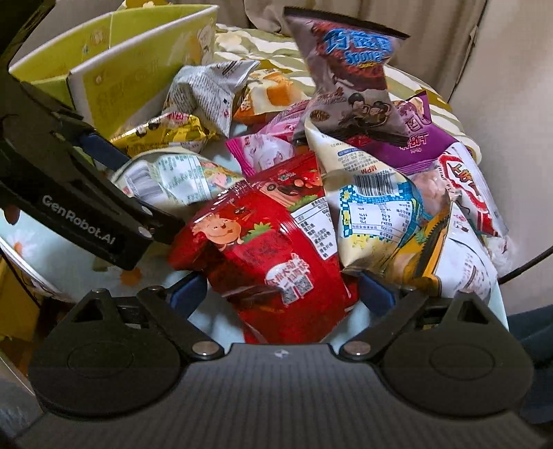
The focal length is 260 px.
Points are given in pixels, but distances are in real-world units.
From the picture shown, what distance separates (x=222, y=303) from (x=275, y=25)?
139.1 cm

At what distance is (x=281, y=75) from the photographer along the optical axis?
0.954 feet

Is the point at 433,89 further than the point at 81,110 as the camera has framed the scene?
Yes

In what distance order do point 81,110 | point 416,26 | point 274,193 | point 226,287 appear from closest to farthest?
point 226,287 < point 274,193 < point 81,110 < point 416,26

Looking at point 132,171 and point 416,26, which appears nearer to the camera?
point 132,171

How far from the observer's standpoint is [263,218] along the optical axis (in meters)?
0.132

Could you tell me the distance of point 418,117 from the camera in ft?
0.787

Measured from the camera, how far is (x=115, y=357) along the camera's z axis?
1.77 inches

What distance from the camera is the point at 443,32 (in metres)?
0.889

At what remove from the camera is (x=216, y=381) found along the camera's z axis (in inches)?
1.76

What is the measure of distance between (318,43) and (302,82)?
0.644 metres

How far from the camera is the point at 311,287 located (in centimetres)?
12.3

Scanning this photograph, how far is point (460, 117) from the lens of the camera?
101.2 cm

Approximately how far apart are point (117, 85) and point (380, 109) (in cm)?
24.8

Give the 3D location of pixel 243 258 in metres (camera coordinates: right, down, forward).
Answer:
(-0.017, 0.020, 0.118)

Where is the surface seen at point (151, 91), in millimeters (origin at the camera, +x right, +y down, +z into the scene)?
(-155, -152, 260)

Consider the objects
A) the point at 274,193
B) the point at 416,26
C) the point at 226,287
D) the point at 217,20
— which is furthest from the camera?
the point at 217,20

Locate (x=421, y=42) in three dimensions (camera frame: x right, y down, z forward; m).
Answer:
(0.765, -0.930, 0.986)

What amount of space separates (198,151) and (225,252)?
0.473 feet

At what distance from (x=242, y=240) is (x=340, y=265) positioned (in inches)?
2.12

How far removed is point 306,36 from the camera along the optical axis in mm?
171
